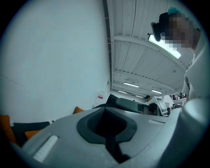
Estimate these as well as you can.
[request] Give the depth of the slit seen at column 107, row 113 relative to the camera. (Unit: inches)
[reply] 3.7 in
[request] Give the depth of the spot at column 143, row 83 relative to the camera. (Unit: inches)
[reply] 125.3 in
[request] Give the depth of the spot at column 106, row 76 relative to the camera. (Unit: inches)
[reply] 93.6 in
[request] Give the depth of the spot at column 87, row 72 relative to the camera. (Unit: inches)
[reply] 33.0 in
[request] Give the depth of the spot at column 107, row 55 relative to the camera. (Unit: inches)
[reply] 67.6 in
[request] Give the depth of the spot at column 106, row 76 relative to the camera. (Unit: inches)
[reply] 94.4 in
